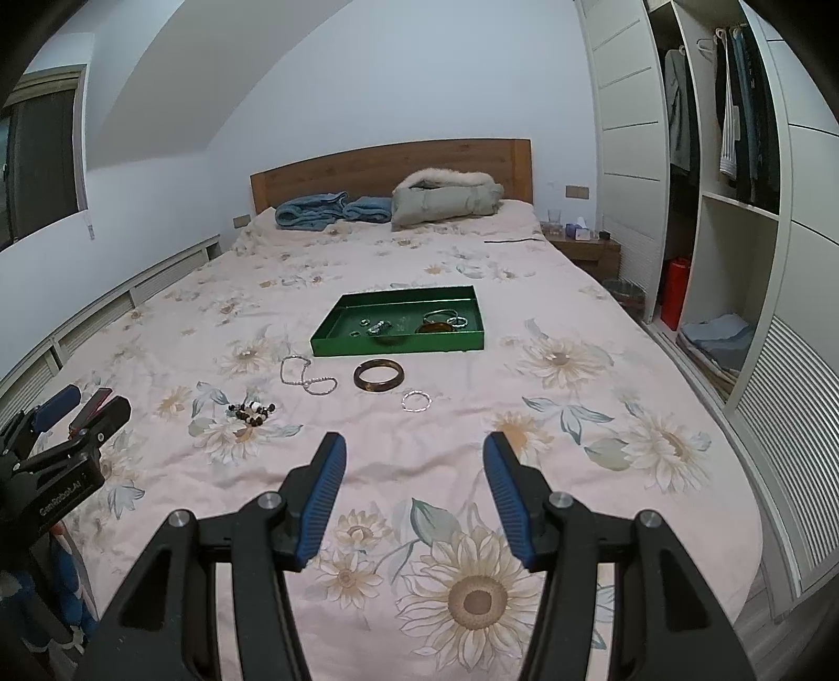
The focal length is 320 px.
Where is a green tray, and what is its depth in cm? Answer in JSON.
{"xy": [403, 308], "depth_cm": 69.1}
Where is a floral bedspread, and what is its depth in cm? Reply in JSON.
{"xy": [415, 587], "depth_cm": 21.9}
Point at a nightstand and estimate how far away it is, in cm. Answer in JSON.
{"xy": [595, 256], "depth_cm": 152.1}
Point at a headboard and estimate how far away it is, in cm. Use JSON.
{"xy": [371, 171], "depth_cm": 175.0}
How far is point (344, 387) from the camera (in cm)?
46.8
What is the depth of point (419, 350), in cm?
53.1
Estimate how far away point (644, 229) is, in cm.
122.8
